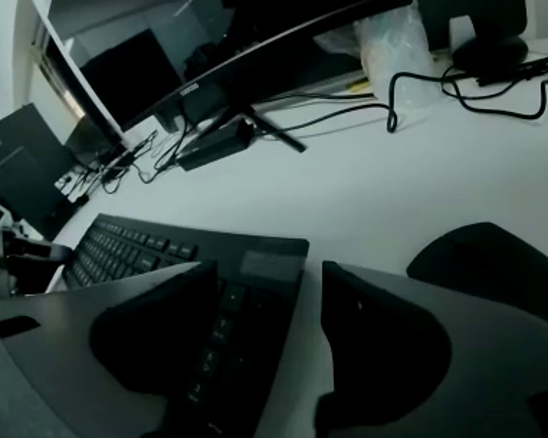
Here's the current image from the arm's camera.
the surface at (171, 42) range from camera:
217 mm
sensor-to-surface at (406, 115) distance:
190 mm
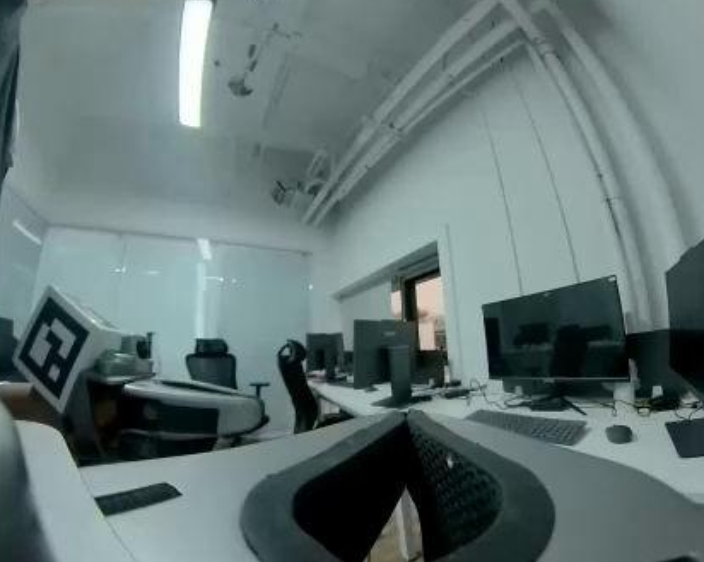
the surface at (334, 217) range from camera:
4109 mm
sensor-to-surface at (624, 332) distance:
541 mm
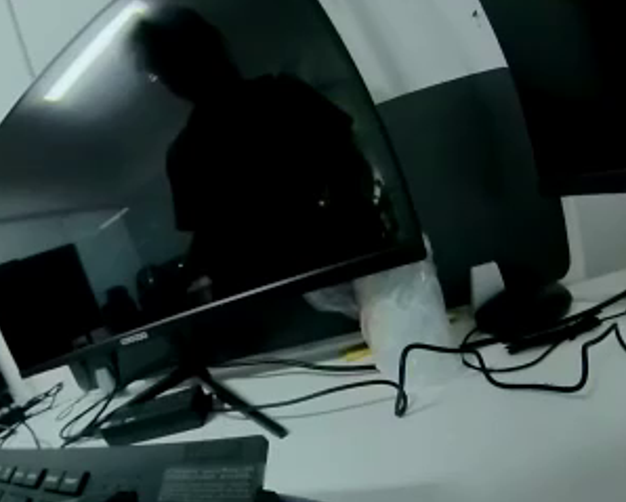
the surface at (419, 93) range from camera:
363 mm
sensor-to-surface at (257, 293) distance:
293 mm
